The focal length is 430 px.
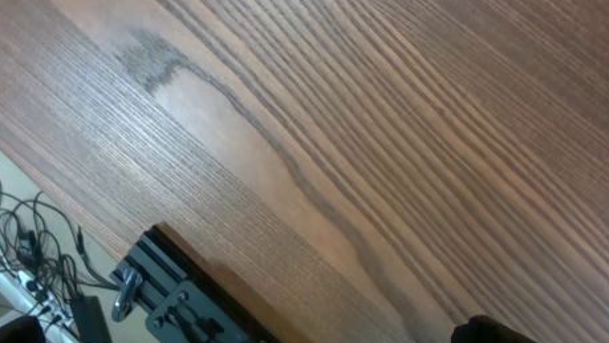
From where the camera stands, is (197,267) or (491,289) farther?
(197,267)

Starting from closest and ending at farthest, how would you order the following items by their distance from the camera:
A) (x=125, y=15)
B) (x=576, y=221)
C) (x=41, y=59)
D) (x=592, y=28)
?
1. (x=592, y=28)
2. (x=576, y=221)
3. (x=125, y=15)
4. (x=41, y=59)

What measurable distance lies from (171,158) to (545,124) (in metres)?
0.257

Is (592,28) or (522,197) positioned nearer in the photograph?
(592,28)

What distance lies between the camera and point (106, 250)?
0.363m

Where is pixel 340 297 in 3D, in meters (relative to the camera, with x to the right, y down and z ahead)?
(0.027, 0.096, 0.330)

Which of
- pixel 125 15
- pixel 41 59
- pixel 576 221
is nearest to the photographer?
pixel 576 221

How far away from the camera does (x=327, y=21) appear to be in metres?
0.288

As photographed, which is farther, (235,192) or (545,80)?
(235,192)

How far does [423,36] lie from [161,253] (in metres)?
0.245

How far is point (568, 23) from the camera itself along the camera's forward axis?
266mm

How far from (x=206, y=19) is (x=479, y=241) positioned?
0.242m

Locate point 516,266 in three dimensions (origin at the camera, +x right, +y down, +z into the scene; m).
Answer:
(0.141, 0.064, 0.300)

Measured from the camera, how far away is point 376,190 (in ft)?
1.007

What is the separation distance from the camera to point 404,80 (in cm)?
28.7

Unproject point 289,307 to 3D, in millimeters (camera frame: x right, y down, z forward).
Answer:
(-12, 109, 341)

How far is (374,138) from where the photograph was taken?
29.9 cm

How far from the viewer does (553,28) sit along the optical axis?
0.877ft

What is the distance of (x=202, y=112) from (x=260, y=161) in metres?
0.057

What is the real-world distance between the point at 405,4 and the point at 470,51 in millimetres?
49

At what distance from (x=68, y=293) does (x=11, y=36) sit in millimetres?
1428

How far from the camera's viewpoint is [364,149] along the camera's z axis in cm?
30.2

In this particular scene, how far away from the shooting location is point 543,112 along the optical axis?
27.7 centimetres
